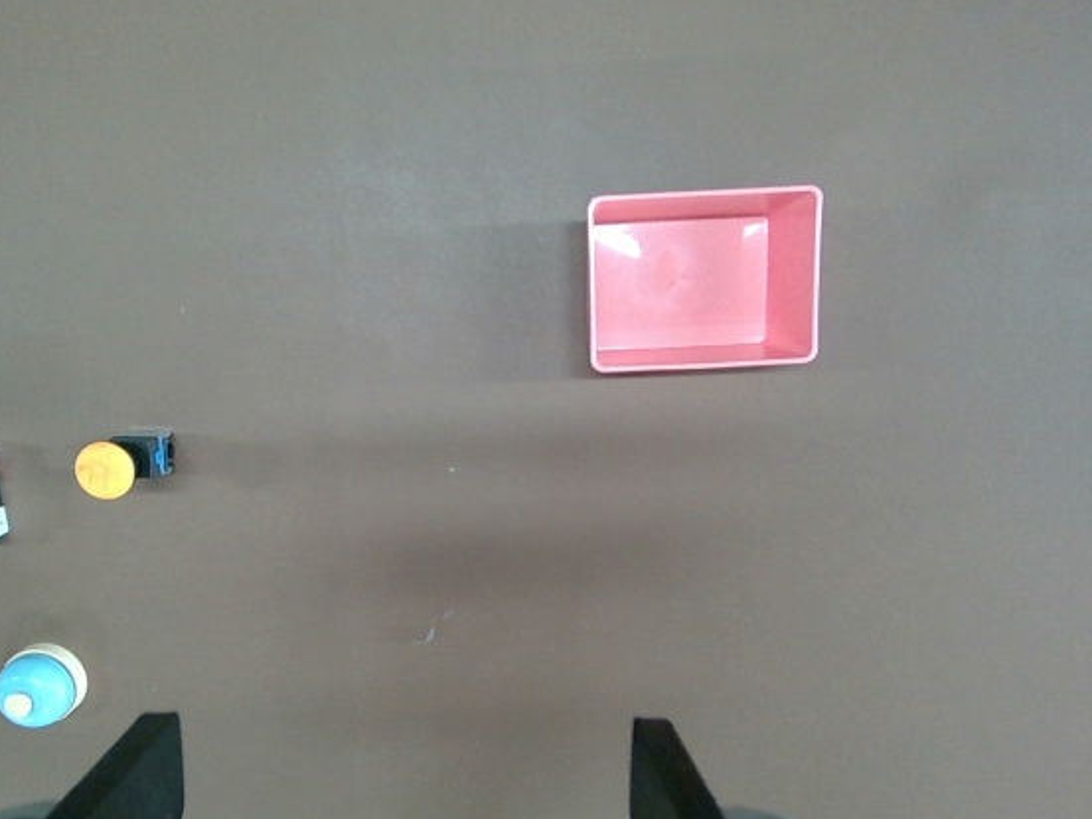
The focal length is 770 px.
Measured horizontally, which side edge of the photo is a longer distance from the yellow cap at pixel (101,466): right or left? -> right
If an object at the centre and the yellow cap at pixel (101,466) were listed from right to left, would the yellow cap at pixel (101,466) be listed before or after the centre object? -> after
